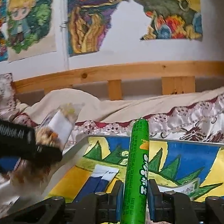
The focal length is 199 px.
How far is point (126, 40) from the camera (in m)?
0.687
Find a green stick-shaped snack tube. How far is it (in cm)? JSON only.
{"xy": [136, 180], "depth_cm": 13.8}
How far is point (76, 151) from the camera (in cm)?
40.0
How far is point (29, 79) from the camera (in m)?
0.700
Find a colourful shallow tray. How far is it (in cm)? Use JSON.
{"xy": [186, 150], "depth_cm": 36.2}
